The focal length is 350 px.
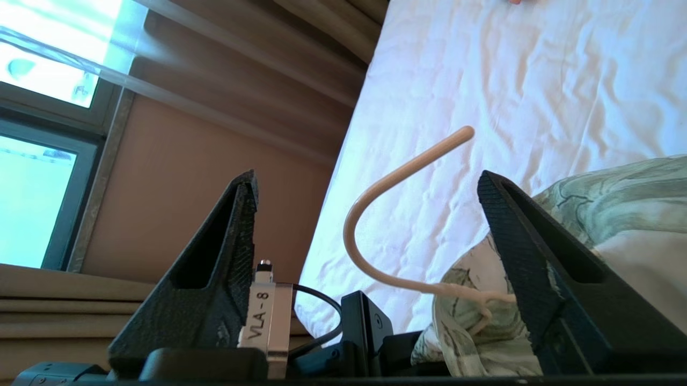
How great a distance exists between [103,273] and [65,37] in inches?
32.78

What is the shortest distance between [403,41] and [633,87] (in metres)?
0.52

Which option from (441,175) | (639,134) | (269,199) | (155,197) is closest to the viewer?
(639,134)

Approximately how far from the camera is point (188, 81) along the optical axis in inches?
50.69

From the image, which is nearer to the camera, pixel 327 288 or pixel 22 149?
pixel 327 288

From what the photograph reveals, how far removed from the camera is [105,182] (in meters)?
1.23

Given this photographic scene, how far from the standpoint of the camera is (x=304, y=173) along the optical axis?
63.98 inches

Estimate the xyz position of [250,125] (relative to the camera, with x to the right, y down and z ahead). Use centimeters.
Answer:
(-39.0, -29.0, 143.0)

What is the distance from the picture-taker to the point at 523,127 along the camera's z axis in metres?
0.55

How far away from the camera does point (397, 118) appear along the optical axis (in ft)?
2.58

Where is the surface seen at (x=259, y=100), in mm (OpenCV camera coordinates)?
(-351, -392, 1426)

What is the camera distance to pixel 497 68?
0.61m

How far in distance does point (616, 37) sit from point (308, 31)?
1.27 meters

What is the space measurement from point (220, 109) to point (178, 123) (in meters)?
0.16

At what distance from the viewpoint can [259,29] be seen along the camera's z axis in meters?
1.40

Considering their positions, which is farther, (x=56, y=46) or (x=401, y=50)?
(x=56, y=46)

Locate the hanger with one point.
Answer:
[350,227]

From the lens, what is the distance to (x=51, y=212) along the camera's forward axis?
1.24 m
